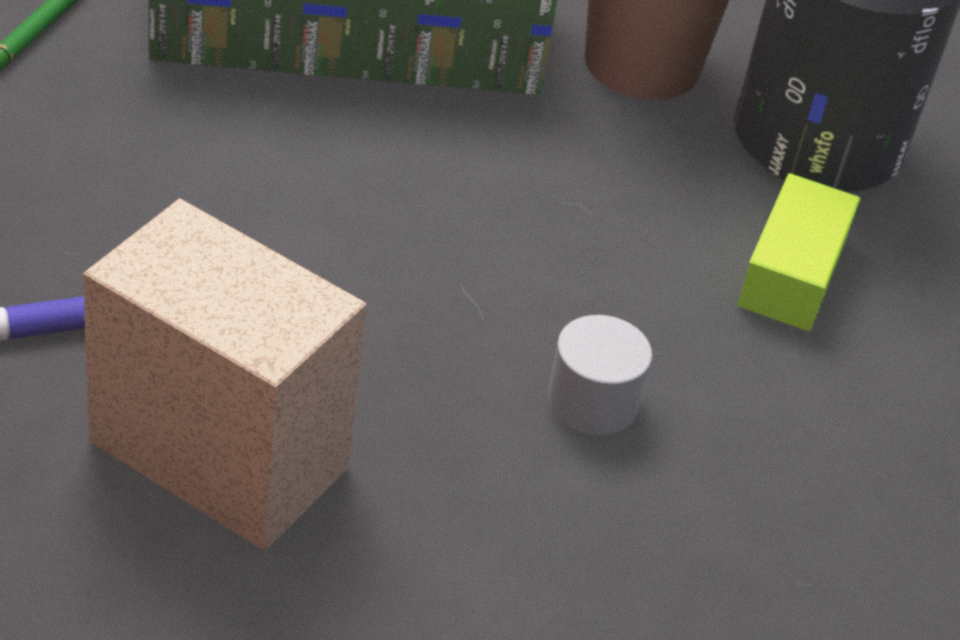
the block located at (798, 252) depth estimate (centimeters):
78.9
point (550, 444) depth estimate (centimeters):
73.3
the cylinder located at (599, 374) depth estimate (centimeters):
72.0
point (447, 542) depth estimate (centimeters):
69.3
point (509, 263) depth estimate (centimeters):
80.3
the box located at (221, 370) depth estimate (centimeters):
63.2
